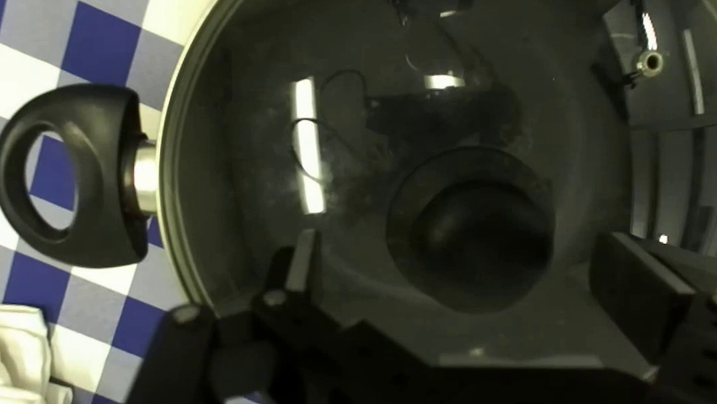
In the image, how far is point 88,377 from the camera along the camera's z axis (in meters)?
0.360

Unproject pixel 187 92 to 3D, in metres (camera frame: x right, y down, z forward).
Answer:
(-0.068, -0.044, 0.196)

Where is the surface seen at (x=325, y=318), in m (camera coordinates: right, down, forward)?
(-0.007, 0.026, 0.109)

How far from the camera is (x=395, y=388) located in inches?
3.29

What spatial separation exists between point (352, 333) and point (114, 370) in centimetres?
32.8

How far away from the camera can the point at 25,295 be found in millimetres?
346

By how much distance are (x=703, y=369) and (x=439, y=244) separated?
0.077 meters

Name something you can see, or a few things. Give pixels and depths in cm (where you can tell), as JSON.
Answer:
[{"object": "knob", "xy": [486, 239], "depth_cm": 15.1}, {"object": "lid", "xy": [347, 39]}]

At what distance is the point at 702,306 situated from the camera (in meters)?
0.114

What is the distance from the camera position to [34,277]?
34.2cm

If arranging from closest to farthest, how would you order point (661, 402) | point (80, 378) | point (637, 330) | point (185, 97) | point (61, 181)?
1. point (661, 402)
2. point (637, 330)
3. point (185, 97)
4. point (61, 181)
5. point (80, 378)

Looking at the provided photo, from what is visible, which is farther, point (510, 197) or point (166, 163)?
point (166, 163)

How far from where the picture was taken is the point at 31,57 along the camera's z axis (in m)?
0.301

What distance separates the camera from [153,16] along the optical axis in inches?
11.40

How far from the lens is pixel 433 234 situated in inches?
6.11

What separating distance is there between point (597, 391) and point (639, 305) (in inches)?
1.97

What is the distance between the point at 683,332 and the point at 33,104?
231 millimetres

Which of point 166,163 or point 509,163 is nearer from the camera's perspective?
point 509,163
